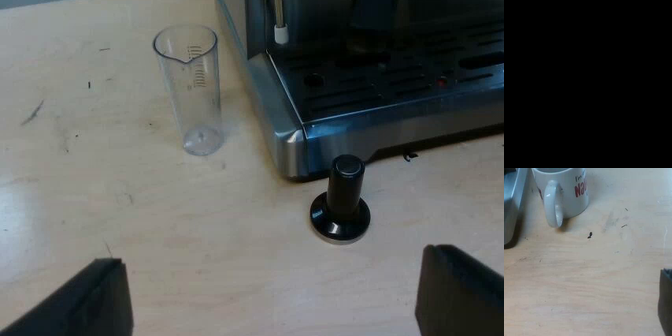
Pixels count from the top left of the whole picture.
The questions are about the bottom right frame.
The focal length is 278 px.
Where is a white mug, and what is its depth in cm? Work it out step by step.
Position in the image: (564, 185)
Endpoints: (538, 190), (585, 176)
Span in pixels = √((585 - 538)² + (190 - 176)²) = 49 px
True span ≈ 7.6 cm
Depth = focal length · true span / span in pixels = 278 · 7.6 / 49 = 43.1 cm
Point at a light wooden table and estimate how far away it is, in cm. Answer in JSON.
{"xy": [601, 267], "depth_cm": 39.5}
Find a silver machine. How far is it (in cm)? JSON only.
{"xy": [506, 215], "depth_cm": 41.9}
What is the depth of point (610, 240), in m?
0.42
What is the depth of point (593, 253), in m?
0.41
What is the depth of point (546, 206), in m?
0.40
